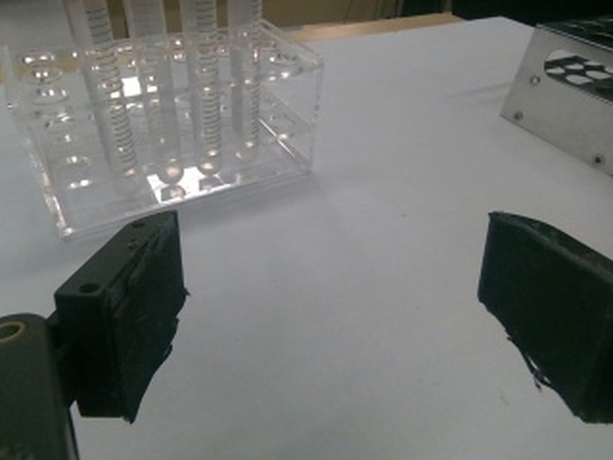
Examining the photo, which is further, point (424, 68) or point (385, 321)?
point (424, 68)

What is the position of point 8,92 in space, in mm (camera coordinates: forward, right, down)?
(173, -129, -59)

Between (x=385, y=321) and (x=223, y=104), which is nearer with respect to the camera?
(x=385, y=321)

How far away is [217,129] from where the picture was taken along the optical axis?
22.7cm

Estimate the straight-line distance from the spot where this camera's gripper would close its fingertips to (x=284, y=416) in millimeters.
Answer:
80

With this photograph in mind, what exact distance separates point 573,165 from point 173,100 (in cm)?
28.1

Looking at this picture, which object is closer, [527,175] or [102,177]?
[102,177]

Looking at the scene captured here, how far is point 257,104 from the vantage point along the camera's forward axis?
0.754ft

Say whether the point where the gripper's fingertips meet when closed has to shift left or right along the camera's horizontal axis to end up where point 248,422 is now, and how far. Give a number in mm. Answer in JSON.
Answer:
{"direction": "left", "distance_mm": 26}

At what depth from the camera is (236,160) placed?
0.25 meters

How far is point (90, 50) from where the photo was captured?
0.567 feet

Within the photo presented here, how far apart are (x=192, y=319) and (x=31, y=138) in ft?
0.34

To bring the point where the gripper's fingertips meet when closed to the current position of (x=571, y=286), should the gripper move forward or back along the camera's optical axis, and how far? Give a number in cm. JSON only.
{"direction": "back", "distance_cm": 3.8}

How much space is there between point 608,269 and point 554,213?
0.721 ft

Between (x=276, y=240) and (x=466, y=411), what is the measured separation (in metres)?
0.12

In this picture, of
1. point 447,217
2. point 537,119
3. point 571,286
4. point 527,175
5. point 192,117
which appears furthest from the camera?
point 537,119

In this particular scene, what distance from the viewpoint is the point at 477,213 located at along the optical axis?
25.7 centimetres

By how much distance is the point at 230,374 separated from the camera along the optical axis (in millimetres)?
164

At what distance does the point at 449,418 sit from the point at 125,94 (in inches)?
7.84

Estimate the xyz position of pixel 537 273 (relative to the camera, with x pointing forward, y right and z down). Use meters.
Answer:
(0.082, 0.045, 0.008)

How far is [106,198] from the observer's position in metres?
0.23

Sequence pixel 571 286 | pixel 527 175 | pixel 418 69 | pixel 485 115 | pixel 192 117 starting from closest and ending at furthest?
pixel 571 286 < pixel 192 117 < pixel 527 175 < pixel 485 115 < pixel 418 69

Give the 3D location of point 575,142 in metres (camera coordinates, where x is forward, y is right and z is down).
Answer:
(0.313, 0.198, -0.064)

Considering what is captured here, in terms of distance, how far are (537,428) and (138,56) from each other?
22.5 cm

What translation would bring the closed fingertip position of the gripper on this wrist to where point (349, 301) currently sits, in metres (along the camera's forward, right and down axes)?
(0.085, 0.015, 0.032)

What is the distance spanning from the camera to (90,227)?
0.22m

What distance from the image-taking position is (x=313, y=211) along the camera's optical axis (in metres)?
0.25
